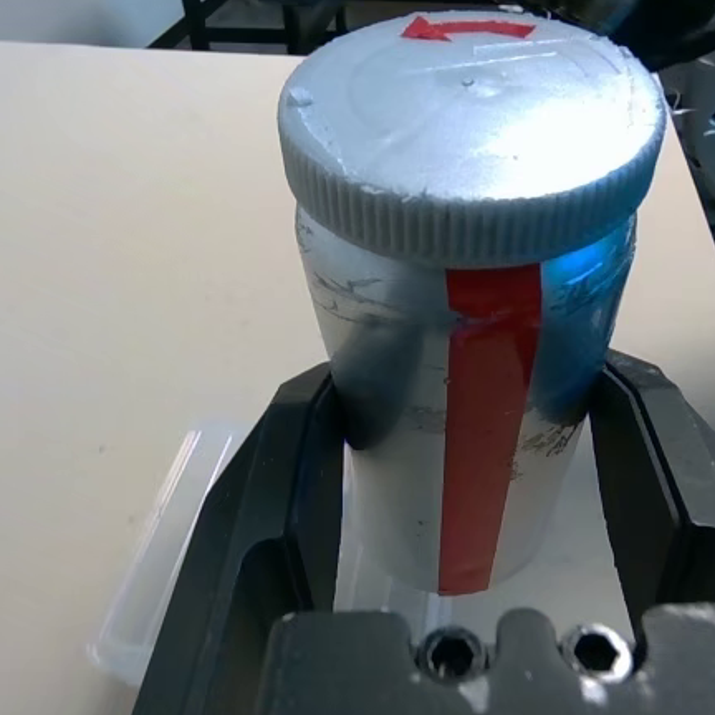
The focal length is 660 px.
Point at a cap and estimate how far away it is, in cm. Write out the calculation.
Pixel: (455, 139)
Edges: (282, 139), (661, 139)
Span in the image = 661 - 282 = 379 px
Real span ≈ 4.8 cm
Depth = focal length × real span / span in the image = 660 × 4.8 / 379 = 8.4 cm
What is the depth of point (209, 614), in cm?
7.3
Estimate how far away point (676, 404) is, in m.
0.097
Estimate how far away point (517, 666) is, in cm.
6.2
